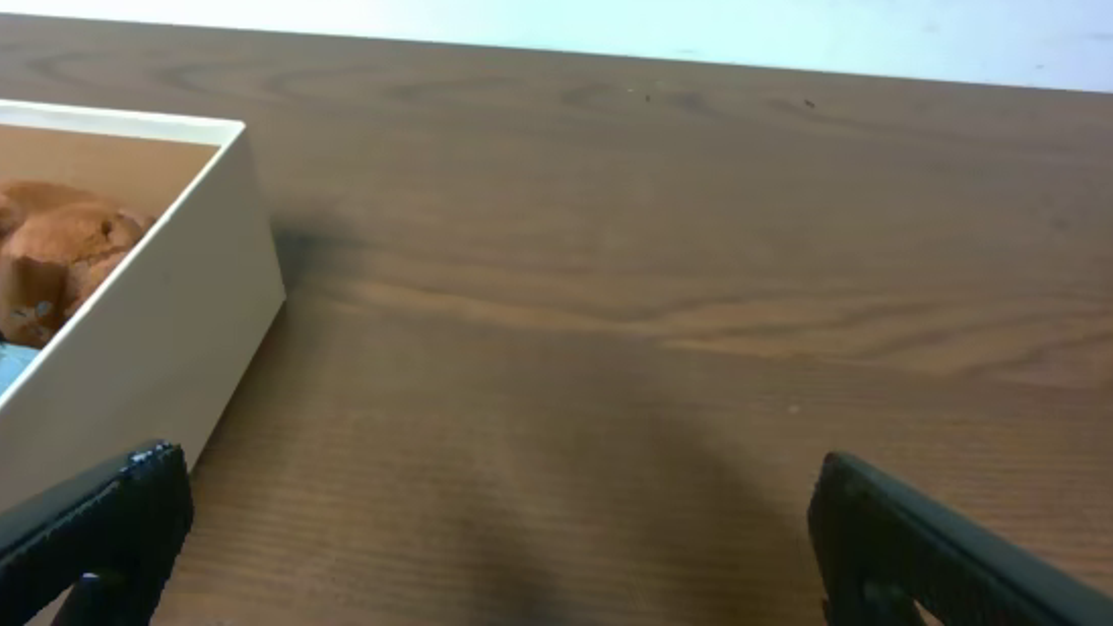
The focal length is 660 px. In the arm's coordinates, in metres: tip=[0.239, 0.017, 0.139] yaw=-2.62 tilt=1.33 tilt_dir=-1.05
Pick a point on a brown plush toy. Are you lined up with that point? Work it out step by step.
Brown plush toy: pixel (25, 240)
Spot straight below the gripper: below the picture
Offset right in the picture ≈ -0.175 m
Offset up in the picture ≈ 0.141 m
Picture right, in the arm's axes = (cos(yaw), sin(yaw)) = (cos(-2.62), sin(-2.62)) = (-0.867, -0.498)
Picture up, in the arm's axes = (-sin(yaw), cos(yaw)) = (0.498, -0.867)
Move = offset right × picture right + offset up × picture up = -0.175 × (-0.867, -0.498) + 0.141 × (0.498, -0.867) = (0.222, -0.035) m
Goal = tip + move = (0.239, 0.017) + (0.222, -0.035) = (0.461, -0.018) m
Length of the move = √(0.222² + (-0.035)²) = 0.225 m
Lined up (within 0.02 m)? 0.225 ≥ 0.02, so no
